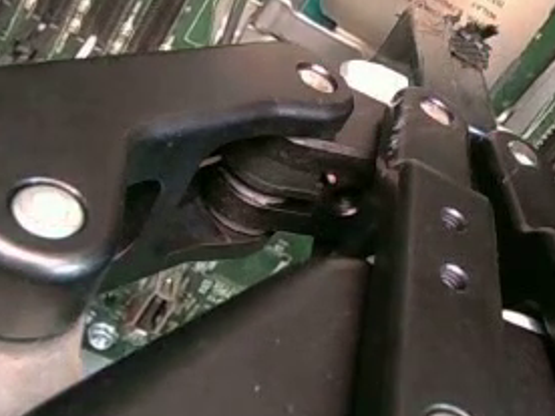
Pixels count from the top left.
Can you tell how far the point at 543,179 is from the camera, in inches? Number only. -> 4.7
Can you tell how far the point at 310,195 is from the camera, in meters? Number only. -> 0.113
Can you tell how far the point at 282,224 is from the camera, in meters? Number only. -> 0.113
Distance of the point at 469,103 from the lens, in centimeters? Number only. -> 13.2
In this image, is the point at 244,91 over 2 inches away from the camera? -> Yep
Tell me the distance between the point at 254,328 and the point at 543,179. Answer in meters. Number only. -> 0.063
